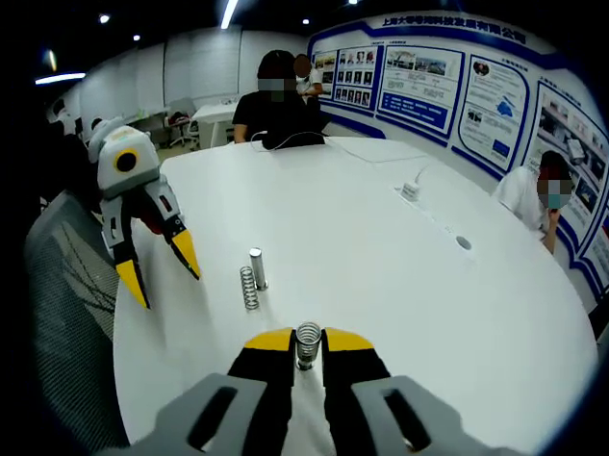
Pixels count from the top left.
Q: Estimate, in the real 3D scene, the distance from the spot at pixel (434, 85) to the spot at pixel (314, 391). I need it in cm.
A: 256.4
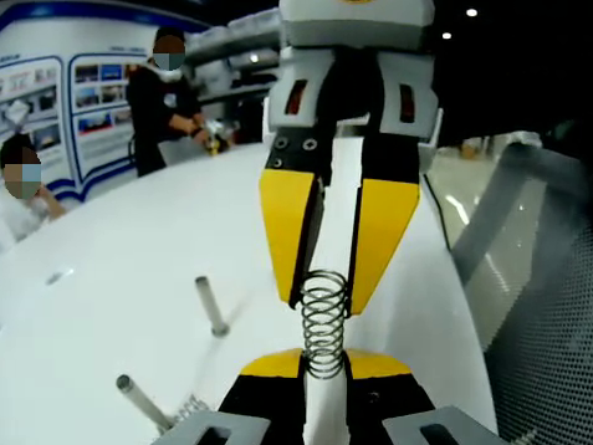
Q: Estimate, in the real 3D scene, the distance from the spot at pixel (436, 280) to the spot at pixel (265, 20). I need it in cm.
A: 259.7
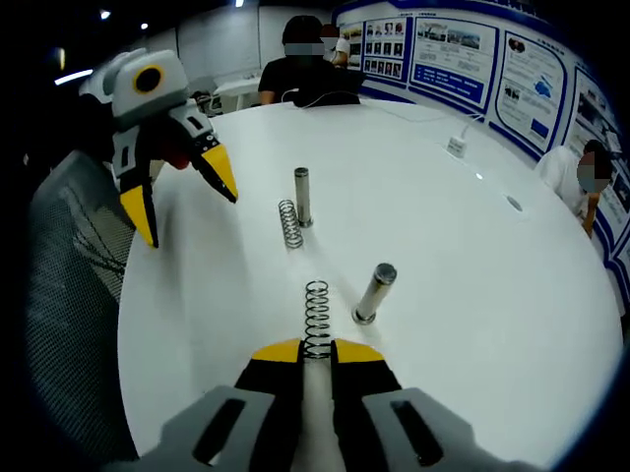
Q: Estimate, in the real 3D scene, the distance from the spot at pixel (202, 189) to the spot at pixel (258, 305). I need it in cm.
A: 19.1
